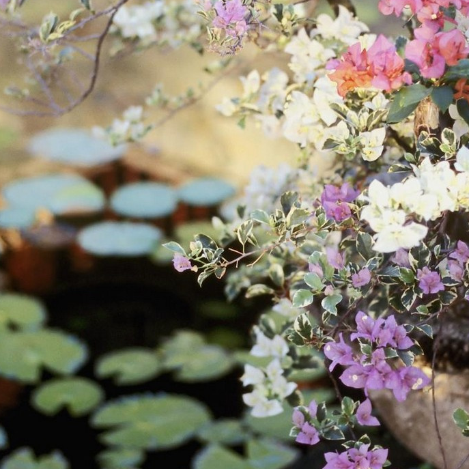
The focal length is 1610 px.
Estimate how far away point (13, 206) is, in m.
3.31
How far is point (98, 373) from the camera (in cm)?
283.3
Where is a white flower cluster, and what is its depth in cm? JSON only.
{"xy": [422, 199], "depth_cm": 175.1}
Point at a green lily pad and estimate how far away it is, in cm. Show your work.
Location: (151, 421)
Opposite edges: (92, 424), (212, 416)
Size in the image = sqrt((212 - 92)**2 + (424 - 416)**2) = 120 px
True size ~ 20.3 cm
Depth = focal length * true size / size in the image = 1610 * 20.3 / 120 = 272.4 cm
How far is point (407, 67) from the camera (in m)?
1.83
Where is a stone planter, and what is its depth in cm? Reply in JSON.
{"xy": [464, 394], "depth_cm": 205.8}
